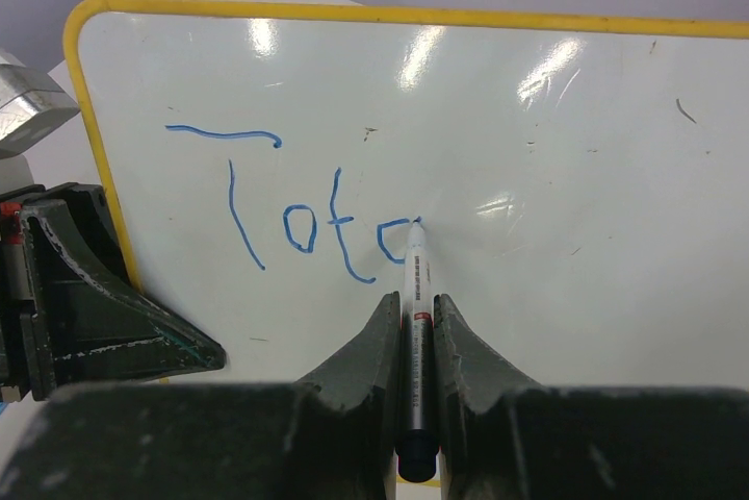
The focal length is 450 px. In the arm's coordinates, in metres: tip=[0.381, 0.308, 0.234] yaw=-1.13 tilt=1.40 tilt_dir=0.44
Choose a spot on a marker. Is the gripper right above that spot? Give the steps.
Marker: at (417, 424)
Spot straight below the gripper: (418, 302)
Offset right in the picture ≈ 0.001 m
Offset up in the picture ≈ -0.044 m
Picture right, in the arm's axes = (cos(yaw), sin(yaw)) = (cos(-1.13), sin(-1.13)) = (0.427, -0.904)
Picture up, in the arm's axes = (-sin(yaw), cos(yaw)) = (0.904, 0.427)
Move = offset right × picture right + offset up × picture up = 0.001 × (0.427, -0.904) + (-0.044) × (0.904, 0.427) = (-0.039, -0.020) m
New position = tip + move = (0.381, 0.308) + (-0.039, -0.020) = (0.342, 0.288) m
Length of the move = √((-0.039)² + (-0.020)²) = 0.044 m
Lined up (within 0.02 m)? 0.044 ≥ 0.02, so no
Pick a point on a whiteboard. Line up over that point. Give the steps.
Whiteboard: at (619, 169)
Spot straight below the gripper: (418, 302)
Offset right in the picture ≈ 0.093 m
Offset up in the picture ≈ 0.079 m
Picture right, in the arm's axes = (cos(yaw), sin(yaw)) = (cos(-1.13), sin(-1.13)) = (0.427, -0.904)
Picture up, in the arm's axes = (-sin(yaw), cos(yaw)) = (0.904, 0.427)
Move = offset right × picture right + offset up × picture up = 0.093 × (0.427, -0.904) + 0.079 × (0.904, 0.427) = (0.111, -0.050) m
New position = tip + move = (0.381, 0.308) + (0.111, -0.050) = (0.492, 0.258) m
Length of the move = √(0.111² + (-0.050)²) = 0.122 m
Lined up to begin with (within 0.02 m)? 0.122 ≥ 0.02, so no
